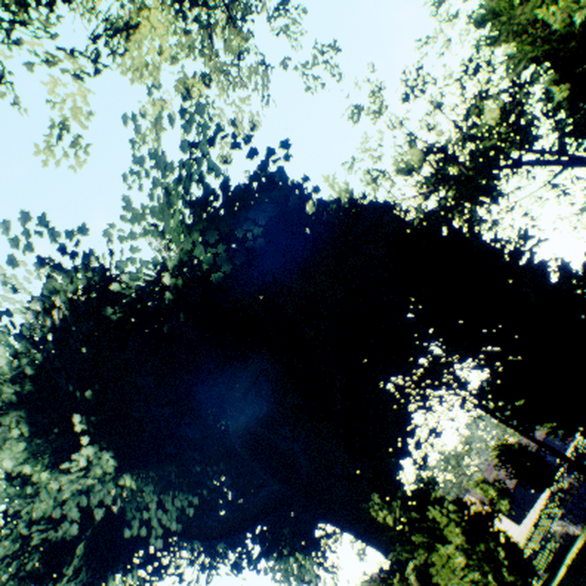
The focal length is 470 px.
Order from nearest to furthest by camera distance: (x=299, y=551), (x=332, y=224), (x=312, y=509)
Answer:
(x=332, y=224), (x=312, y=509), (x=299, y=551)

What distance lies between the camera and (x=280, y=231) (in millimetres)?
19280

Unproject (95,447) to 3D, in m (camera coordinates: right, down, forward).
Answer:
(-7.24, 5.65, 16.30)

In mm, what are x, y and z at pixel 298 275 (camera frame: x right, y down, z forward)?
(107, -625, 19439)

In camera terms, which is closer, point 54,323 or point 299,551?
point 54,323

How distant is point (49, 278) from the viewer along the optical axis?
23.5 m

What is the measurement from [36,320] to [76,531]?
33.6 ft

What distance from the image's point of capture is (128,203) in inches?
747

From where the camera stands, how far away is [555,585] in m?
24.8

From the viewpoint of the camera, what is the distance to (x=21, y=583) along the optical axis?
2481cm

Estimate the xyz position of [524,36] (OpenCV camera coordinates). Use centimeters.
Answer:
(1020, -1137, 2315)

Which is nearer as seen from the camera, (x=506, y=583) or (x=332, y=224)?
(x=506, y=583)

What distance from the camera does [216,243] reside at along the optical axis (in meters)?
22.2

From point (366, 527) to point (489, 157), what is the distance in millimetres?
26451

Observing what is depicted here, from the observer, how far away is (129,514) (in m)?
17.7

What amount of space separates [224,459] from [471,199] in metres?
28.3

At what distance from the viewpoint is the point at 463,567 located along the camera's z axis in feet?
51.1

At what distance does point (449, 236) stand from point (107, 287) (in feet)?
69.9

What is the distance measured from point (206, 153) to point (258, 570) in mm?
25398

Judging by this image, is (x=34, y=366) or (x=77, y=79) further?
(x=34, y=366)

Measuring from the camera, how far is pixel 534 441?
1451 inches

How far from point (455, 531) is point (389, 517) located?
7.39 feet

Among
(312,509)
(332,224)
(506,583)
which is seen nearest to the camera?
(506,583)
